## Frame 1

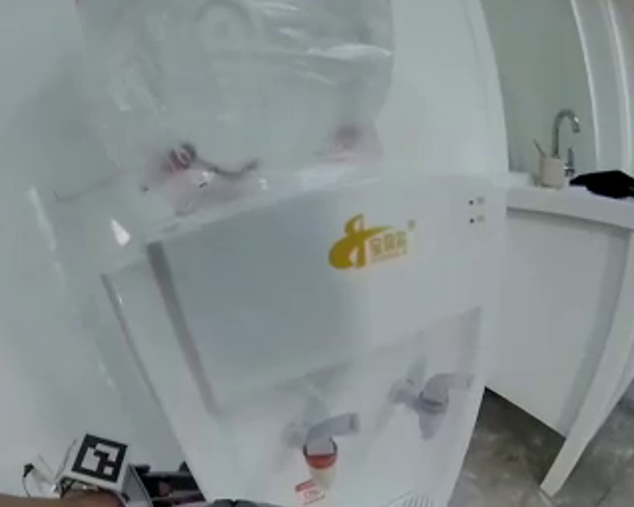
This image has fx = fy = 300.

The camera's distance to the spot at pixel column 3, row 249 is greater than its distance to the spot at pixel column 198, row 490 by 4.9 inches.
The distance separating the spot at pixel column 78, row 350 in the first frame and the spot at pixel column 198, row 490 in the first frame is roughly 16.2 inches.
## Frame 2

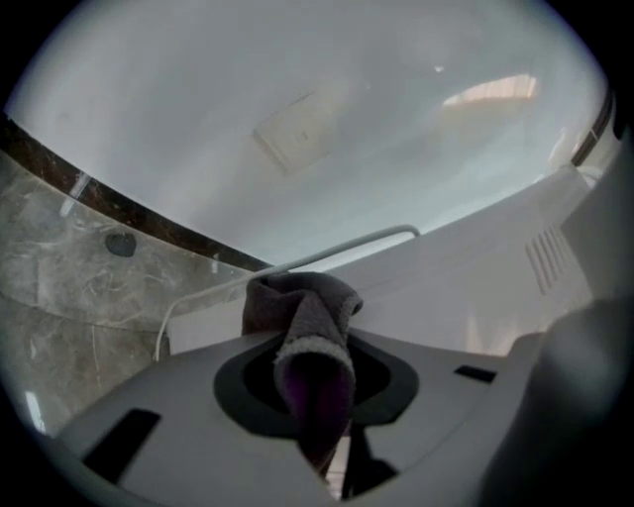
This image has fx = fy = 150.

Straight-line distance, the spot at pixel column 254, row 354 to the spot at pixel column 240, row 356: 0.3 inches.
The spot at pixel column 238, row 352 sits 2.4 inches from the camera.
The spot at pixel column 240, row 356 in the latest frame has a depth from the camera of 2.3 inches.
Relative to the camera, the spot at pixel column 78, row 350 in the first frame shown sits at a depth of 18.2 inches.
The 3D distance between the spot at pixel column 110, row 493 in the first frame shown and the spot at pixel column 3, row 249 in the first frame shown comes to 19.7 inches.
